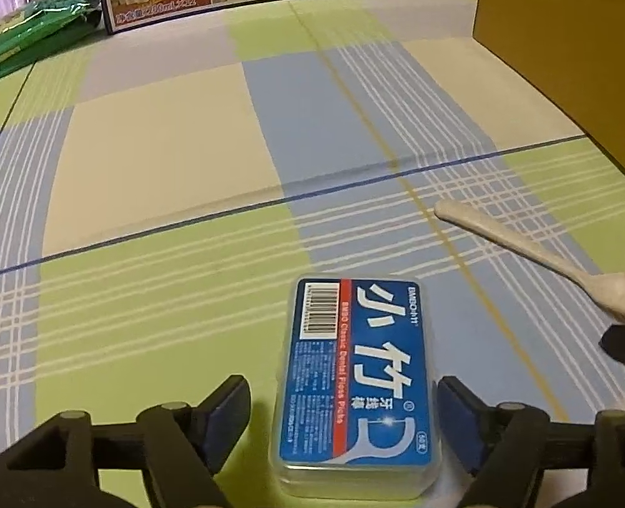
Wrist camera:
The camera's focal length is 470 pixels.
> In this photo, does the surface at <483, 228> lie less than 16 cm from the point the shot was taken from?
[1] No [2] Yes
[1] No
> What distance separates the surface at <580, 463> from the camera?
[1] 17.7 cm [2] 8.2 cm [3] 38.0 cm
[2] 8.2 cm
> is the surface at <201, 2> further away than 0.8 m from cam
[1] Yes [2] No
[2] No
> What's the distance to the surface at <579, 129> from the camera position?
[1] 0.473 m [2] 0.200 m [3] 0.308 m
[3] 0.308 m
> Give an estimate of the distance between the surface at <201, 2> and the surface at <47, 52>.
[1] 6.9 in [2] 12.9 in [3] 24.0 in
[1] 6.9 in
